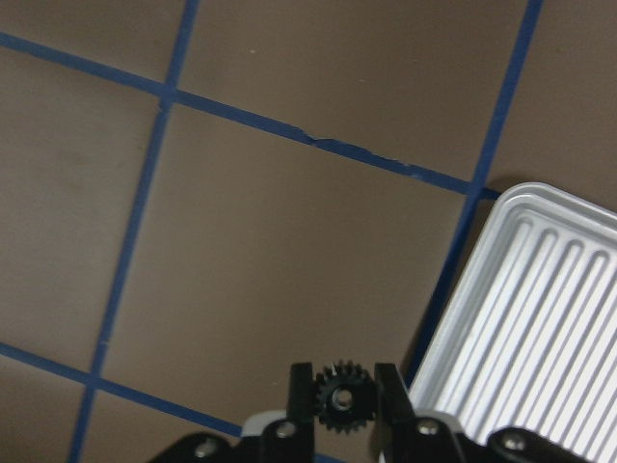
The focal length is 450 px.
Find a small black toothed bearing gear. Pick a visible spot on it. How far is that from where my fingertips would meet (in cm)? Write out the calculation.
Where the fingertips would meet: at (343, 393), depth: about 16.0 cm
Small black toothed bearing gear: at (345, 395), depth: about 14.2 cm
Ahead = object depth - fingertip depth = 14.2 - 16.0 = -1.8 cm
Right of the fingertips: about -0.1 cm
Down from the fingertips: about -0.6 cm
Distance = sqrt(ahead^2 + right^2 + down^2) = sqrt((-1.8)^2 + (-0.1)^2 + (-0.6)^2) = 1.9 cm
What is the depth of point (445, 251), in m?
0.335
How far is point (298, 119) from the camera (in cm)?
33.3
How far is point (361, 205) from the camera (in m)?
0.337
